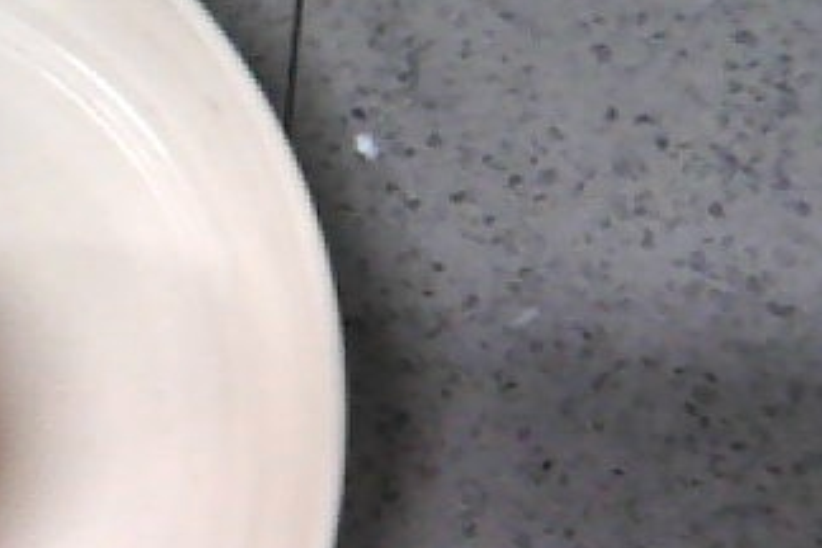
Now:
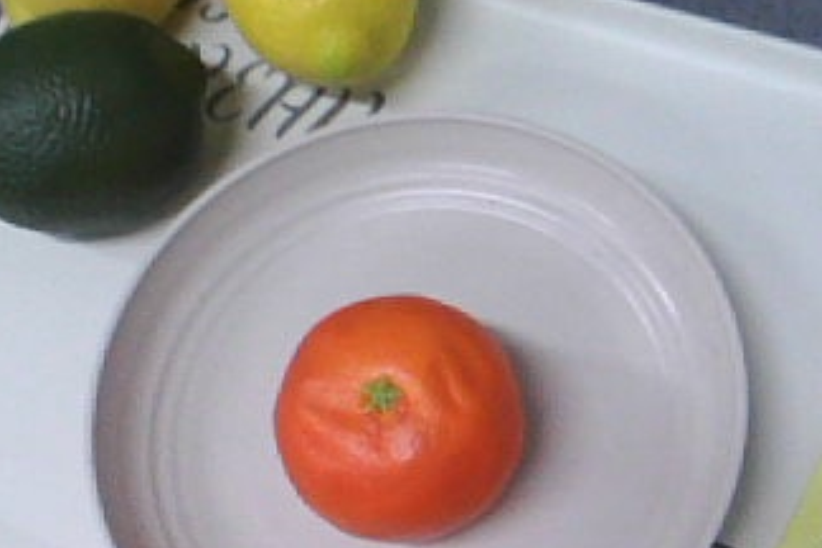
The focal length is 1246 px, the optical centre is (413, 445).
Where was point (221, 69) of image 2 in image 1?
out of view
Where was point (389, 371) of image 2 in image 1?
out of view
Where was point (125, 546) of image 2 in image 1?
out of view
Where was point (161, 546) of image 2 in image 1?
out of view
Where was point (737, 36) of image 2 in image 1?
out of view
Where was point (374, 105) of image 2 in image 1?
out of view
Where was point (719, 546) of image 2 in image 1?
out of view
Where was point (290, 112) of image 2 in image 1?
out of view
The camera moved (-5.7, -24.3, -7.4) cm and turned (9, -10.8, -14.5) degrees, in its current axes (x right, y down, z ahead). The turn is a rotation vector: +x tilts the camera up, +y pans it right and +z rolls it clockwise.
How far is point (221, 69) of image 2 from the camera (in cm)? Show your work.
Same point in image 1: out of view, so can't triangulate
Depth by eye ~ 44.8 cm
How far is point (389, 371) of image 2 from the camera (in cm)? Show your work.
Same point in image 1: out of view, so can't triangulate
Depth by eye ~ 33.1 cm
